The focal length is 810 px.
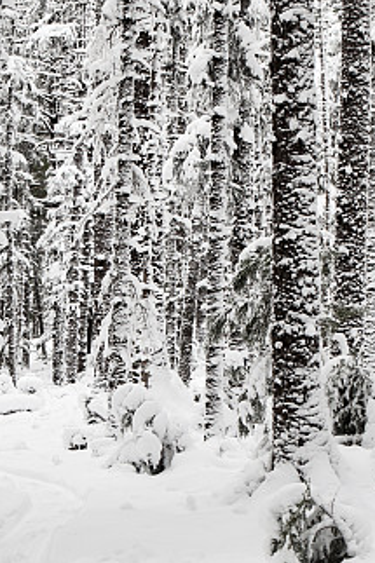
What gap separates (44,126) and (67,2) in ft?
26.2

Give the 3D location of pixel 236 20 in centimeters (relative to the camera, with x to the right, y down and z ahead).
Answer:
(97, -527, 1708)

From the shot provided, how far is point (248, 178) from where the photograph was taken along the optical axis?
18137 mm

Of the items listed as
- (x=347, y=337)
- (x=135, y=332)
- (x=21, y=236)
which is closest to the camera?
(x=347, y=337)

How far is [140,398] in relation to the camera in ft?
49.1

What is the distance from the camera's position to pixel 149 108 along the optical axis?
20284mm

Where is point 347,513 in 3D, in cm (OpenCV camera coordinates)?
(166, 241, 829)

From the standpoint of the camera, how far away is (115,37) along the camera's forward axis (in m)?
16.0

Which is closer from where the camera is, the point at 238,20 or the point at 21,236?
the point at 238,20

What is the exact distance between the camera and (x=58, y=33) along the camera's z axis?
25940 mm

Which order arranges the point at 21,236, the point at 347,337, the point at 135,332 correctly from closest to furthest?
the point at 347,337 → the point at 135,332 → the point at 21,236

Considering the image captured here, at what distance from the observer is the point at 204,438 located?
17.2 meters

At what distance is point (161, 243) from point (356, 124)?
1286 centimetres

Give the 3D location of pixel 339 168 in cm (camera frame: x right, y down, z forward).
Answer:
(236, -174, 1301)

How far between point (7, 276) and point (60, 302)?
234 centimetres

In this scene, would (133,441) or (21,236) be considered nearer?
(133,441)

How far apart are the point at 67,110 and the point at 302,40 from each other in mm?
22769

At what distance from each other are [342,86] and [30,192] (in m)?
25.0

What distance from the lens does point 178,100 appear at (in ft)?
87.4

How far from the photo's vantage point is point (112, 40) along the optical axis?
53.4 ft

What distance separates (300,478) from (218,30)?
1099 centimetres

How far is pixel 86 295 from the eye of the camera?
99.6ft

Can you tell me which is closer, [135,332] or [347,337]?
[347,337]
